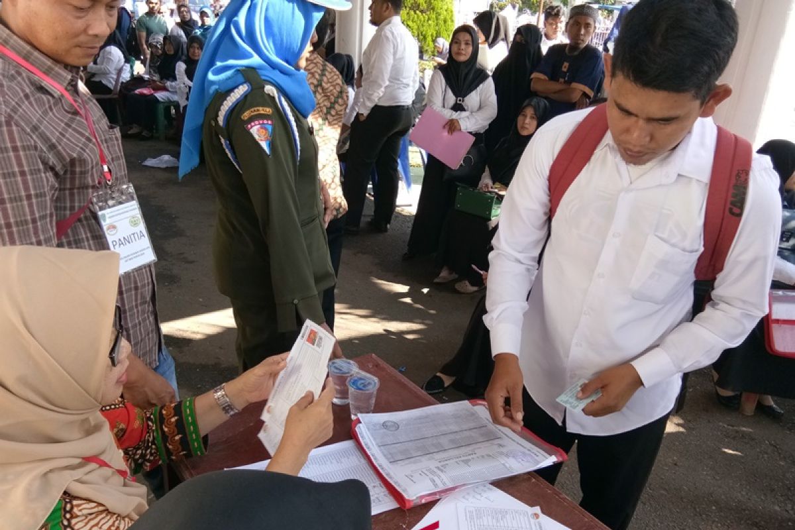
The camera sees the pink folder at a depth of 15 ft.
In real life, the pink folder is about 1 ft long.
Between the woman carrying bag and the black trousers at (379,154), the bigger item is the woman carrying bag.
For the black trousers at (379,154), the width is 1 ft.
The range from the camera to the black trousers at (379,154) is 17 ft.
